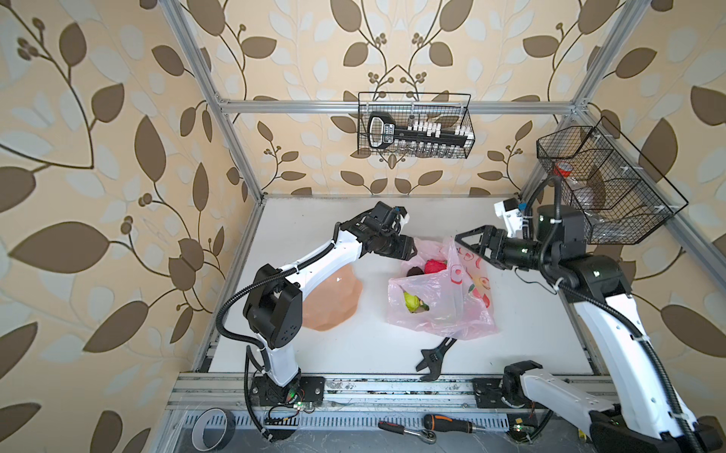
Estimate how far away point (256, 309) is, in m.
0.494
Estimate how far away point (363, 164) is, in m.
1.131
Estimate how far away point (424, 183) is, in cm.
121.7
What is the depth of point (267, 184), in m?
1.232
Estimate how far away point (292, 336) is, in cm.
51.1
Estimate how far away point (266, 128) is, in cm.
101.6
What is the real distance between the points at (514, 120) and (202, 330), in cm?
128.0
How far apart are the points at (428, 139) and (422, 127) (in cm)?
4.2
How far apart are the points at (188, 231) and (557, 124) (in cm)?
127.5
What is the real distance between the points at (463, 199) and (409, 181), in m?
0.251
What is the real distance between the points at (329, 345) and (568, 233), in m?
0.756
